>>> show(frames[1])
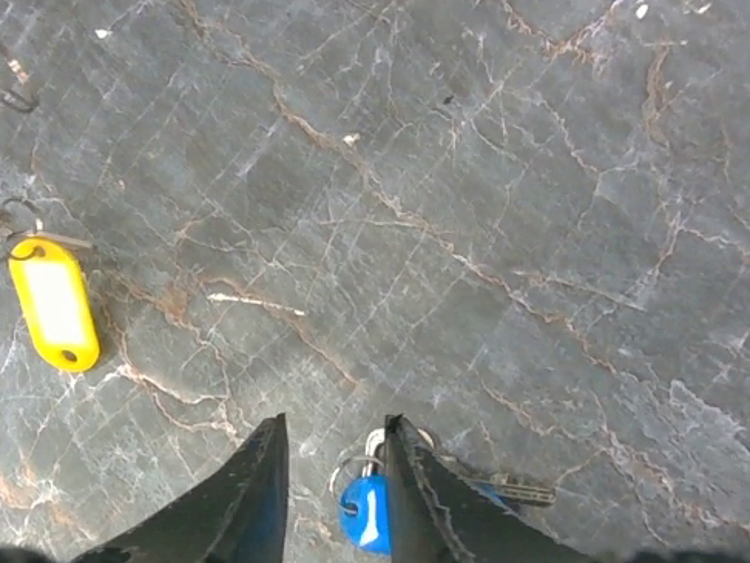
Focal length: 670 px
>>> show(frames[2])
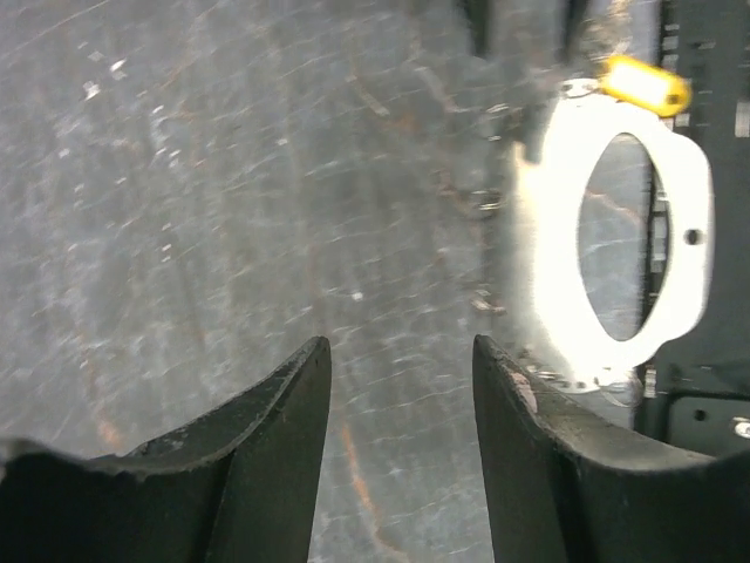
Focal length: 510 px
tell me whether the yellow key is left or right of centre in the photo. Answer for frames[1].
Left.
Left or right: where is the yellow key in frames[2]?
Right.
